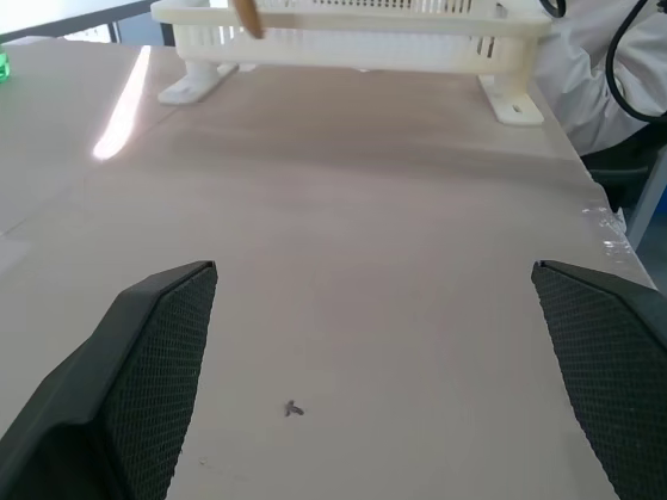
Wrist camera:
The distance between the lens and pixel x=129, y=166 is 37 cm.
Seen from the camera, the basket located at x=356, y=22 lies at a depth of 38 cm.
The extra depth of pixel x=524, y=155 over pixel x=364, y=358 is 19 cm.
Pixel x=196, y=103 lies at roughly 50 cm from the camera.
Pixel x=337, y=346 is at a depth of 21 cm.
In camera coordinates, pixel x=179, y=125 has a depth of 44 cm.
In this image, the depth of pixel x=465, y=202 is roughly 32 cm.
